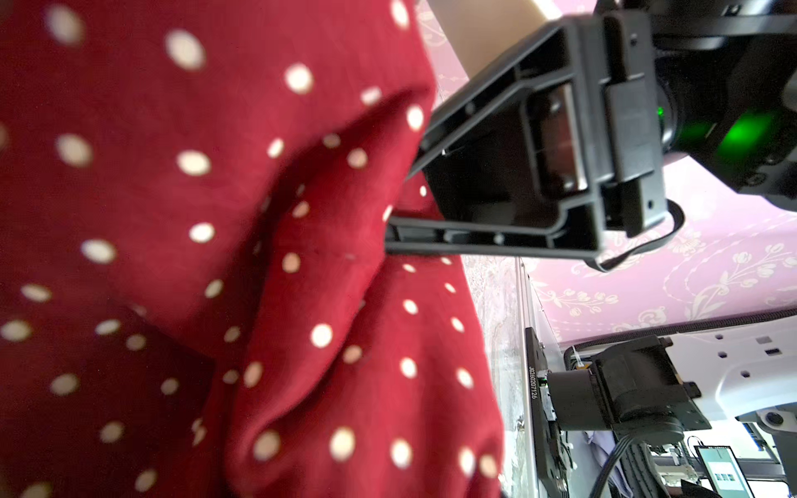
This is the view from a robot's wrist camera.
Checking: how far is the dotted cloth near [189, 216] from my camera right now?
4.7 cm.
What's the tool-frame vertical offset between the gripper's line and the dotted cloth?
Up 7.1 cm.
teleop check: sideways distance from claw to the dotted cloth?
Left 3.5 cm.
